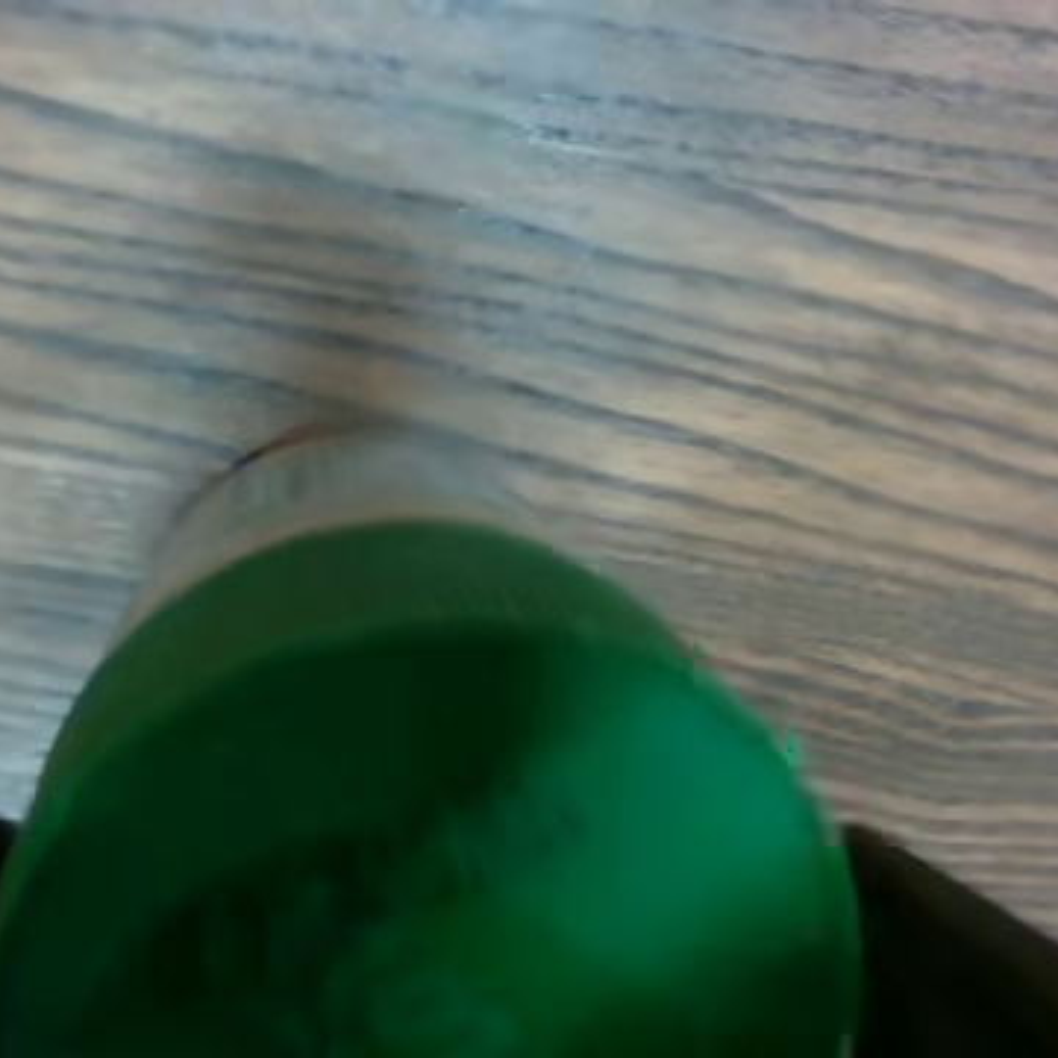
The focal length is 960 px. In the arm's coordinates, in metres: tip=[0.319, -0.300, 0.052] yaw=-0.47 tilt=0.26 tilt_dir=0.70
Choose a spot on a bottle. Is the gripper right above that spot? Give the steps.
Bottle: at (412, 794)
Going straight down, the gripper lands at: (370, 663)
Error right in the picture ≈ -0.002 m
Error up in the picture ≈ 0.022 m (as if seen from straight overhead; perspective puts the point's pixel below the landing spot)
Picture right, in the arm's axes = (cos(yaw), sin(yaw)) = (cos(-0.47), sin(-0.47)) = (0.892, -0.453)
Picture up, in the arm's axes = (-sin(yaw), cos(yaw)) = (0.453, 0.892)
Move = error right * picture right + error up * picture up = -0.002 * (0.892, -0.453) + 0.022 * (0.453, 0.892) = (0.008, 0.021) m
Goal = tip + move = (0.319, -0.300) + (0.008, 0.021) = (0.327, -0.279) m
Distance to move = sqrt(0.008^2 + 0.021^2) = 0.022 m
Lined up (within 0.02 m)? 0.022 >= 0.02, so no
